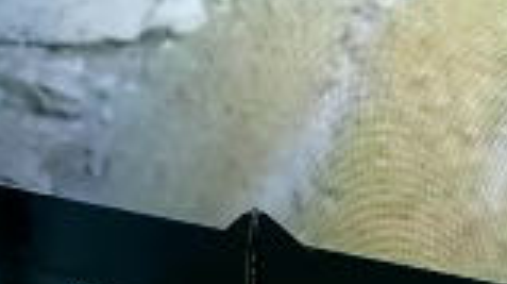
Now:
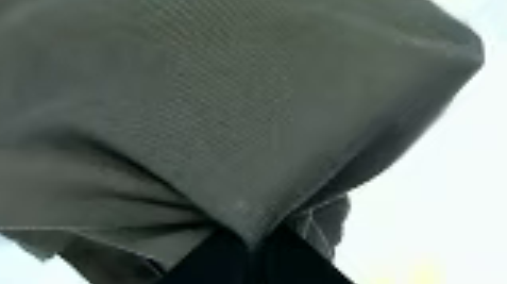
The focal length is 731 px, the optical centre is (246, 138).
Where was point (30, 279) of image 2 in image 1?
[64, 3]
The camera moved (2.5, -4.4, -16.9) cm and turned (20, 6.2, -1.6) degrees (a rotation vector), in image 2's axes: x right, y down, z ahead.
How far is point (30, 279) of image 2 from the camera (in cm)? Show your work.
Match in image 1: (64, 3)
Lens distortion: small
With the camera's turn undone = (64, 3) rotated by (-20, -6.2, 1.6) degrees = (-22, 254)
Shift in x = -22 - 30 = -52 px
Pixels from centre = -22 - 246 = -268 px
Depth = (focal length * move right - pixels from centre * move ahead) / shift = (731 * 2.5 - (-268) * (-16.9)) / (-52) = (1827.5 - 4529.2) / (-52) = -2701.7 / (-52) = 52.0 cm
